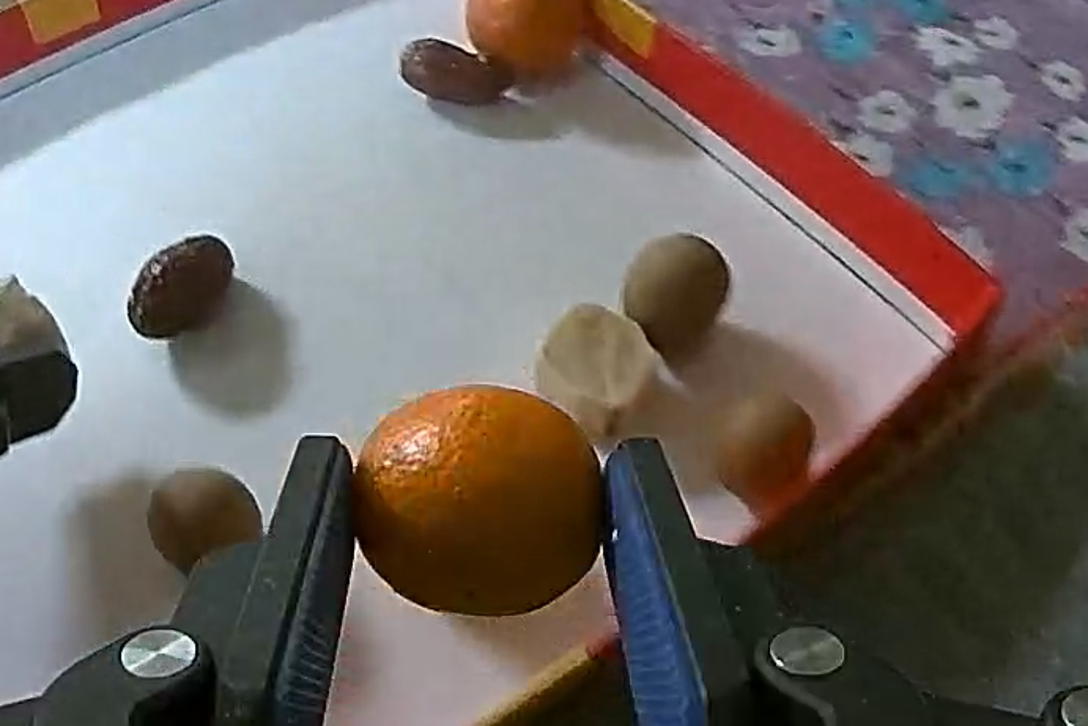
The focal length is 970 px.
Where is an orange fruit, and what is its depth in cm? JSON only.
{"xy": [473, 485], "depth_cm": 11.2}
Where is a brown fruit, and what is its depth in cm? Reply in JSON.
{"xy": [185, 281], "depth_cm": 21.9}
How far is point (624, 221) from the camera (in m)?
0.247
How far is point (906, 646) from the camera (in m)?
0.168
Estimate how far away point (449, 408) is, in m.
0.120
